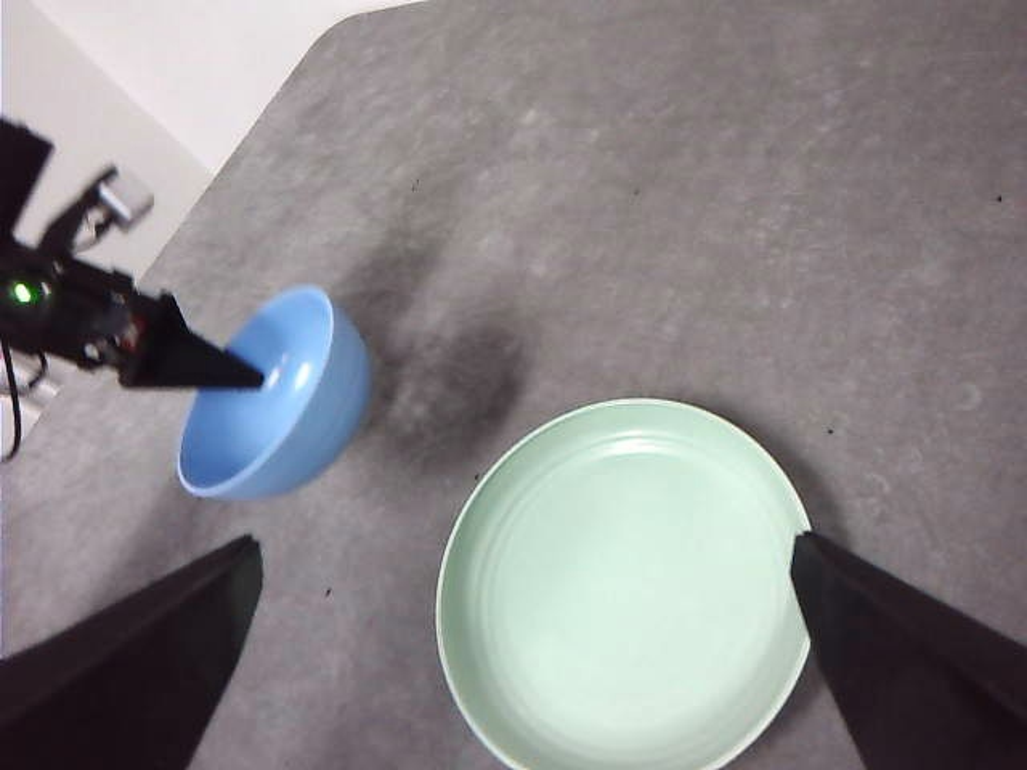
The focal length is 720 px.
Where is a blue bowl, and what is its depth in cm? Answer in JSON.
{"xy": [323, 376], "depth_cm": 37.0}
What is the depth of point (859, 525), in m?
0.350
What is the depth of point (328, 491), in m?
0.518
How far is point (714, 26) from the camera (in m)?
0.609
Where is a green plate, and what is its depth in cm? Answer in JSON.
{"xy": [618, 621], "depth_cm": 37.4}
